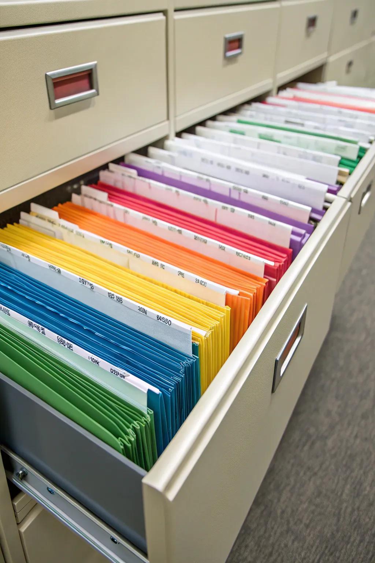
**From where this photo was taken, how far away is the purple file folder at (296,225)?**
0.778 meters

